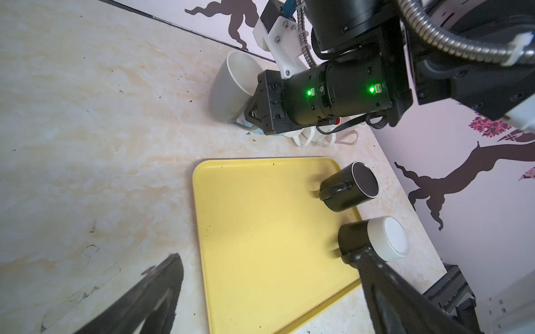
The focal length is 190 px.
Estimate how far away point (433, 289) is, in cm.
47.7
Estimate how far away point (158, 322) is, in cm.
8.1
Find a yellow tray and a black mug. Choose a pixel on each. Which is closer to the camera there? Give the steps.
Yellow tray: pixel (275, 274), depth ~ 30.8 cm
Black mug: pixel (348, 188), depth ~ 37.5 cm
Depths: 30.8 < 37.5
Closer to the camera: yellow tray
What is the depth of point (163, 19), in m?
0.475
